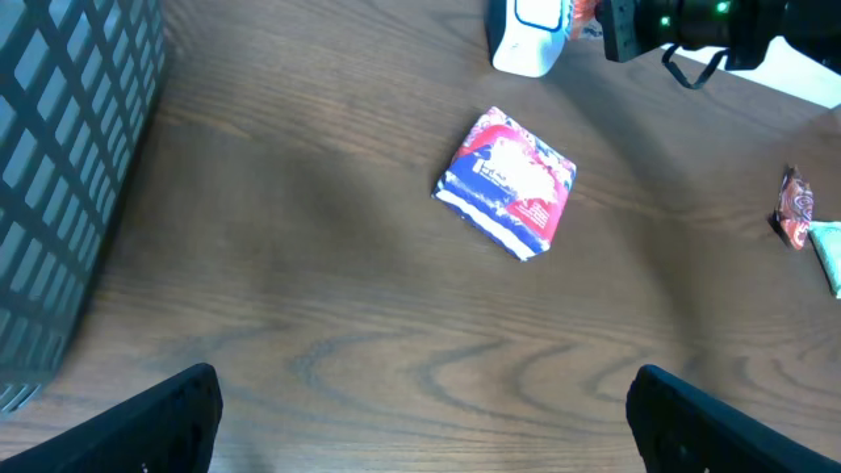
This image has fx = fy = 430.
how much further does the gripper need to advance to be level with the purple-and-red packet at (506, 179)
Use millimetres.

Approximately 374 mm

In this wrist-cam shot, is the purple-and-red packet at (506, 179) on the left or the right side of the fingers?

Right

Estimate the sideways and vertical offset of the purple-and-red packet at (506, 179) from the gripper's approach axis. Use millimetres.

91 mm to the right and 76 mm down

